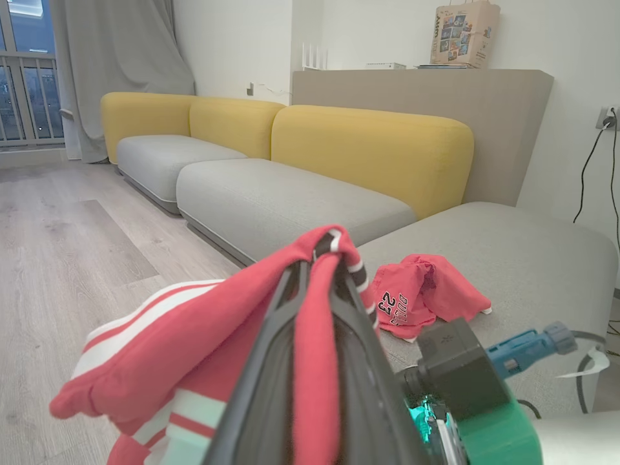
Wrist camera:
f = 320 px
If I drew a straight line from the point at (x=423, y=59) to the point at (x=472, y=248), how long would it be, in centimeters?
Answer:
135 cm
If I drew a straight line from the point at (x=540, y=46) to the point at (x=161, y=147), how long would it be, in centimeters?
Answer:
206 cm
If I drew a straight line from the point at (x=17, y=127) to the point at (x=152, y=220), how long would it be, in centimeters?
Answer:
210 cm
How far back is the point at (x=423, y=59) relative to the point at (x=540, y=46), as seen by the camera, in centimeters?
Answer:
41 cm
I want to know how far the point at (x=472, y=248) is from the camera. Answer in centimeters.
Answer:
82 cm
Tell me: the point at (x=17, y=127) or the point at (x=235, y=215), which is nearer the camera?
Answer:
The point at (x=235, y=215)
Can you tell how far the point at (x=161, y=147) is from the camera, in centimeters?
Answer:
195 cm
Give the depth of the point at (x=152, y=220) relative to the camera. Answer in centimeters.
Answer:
179 cm
